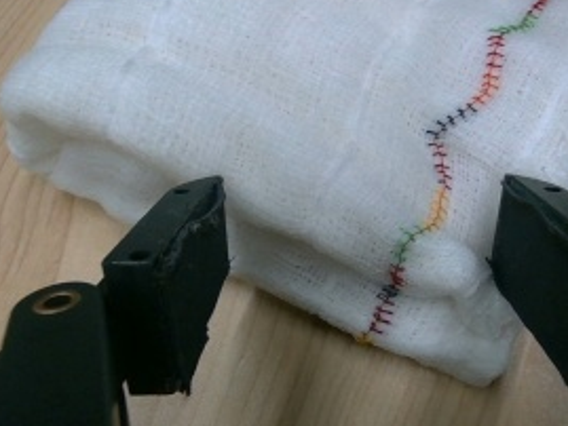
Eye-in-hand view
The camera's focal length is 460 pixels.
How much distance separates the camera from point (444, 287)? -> 9.2 cm
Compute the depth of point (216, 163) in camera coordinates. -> 9.9 cm
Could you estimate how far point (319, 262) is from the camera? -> 10.3 cm
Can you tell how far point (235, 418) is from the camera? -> 10.5 cm
